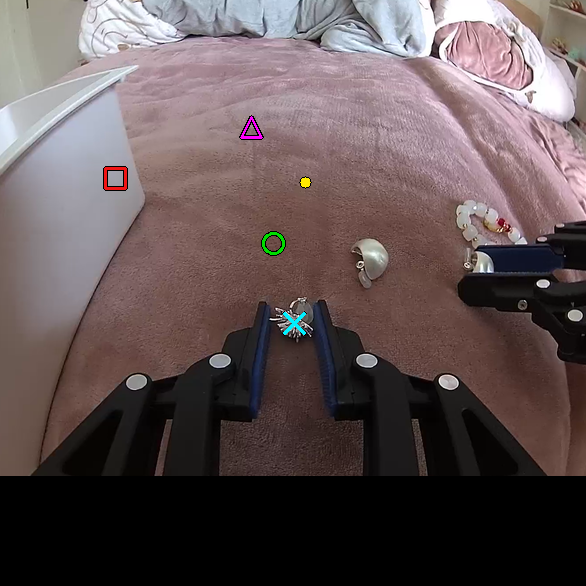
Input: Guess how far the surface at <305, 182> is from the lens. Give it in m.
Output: 0.184 m
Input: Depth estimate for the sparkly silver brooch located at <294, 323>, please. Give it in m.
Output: 0.116 m
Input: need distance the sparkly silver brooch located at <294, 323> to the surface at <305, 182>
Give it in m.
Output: 0.102 m
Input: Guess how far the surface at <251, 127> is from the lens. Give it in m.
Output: 0.239 m
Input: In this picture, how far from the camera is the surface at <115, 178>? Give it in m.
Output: 0.131 m
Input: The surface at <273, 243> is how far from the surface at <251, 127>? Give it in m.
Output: 0.142 m
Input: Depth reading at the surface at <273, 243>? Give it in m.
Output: 0.150 m
